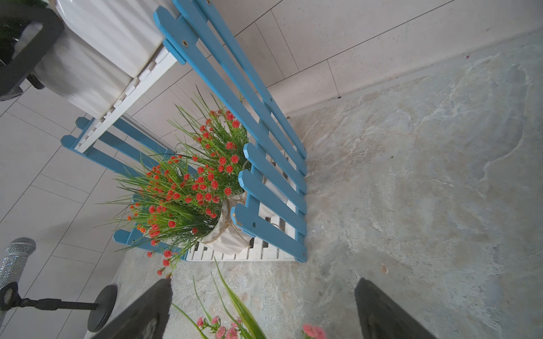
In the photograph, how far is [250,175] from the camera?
217 millimetres

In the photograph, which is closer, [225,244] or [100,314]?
[225,244]

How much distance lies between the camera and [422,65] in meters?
0.344

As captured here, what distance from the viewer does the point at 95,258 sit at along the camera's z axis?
682 millimetres

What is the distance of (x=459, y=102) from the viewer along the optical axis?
27.4 centimetres

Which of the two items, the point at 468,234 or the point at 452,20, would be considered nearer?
the point at 468,234

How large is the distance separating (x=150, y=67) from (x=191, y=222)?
0.186 metres

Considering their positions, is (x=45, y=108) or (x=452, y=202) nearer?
(x=452, y=202)

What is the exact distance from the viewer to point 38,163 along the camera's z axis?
1.944 feet

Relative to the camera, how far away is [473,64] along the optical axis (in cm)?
28.7

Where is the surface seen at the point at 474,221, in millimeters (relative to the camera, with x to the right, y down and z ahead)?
(236, 44, 211)

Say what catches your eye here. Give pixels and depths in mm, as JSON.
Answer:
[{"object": "rack", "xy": [273, 182], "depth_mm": 269}]

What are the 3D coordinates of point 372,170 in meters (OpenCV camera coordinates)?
(0.174, -0.012, 0.303)

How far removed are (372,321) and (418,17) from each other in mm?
412

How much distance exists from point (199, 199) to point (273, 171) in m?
0.105

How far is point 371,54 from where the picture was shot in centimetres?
35.4

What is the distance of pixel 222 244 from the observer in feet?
1.050

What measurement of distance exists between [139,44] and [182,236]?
21.8 centimetres
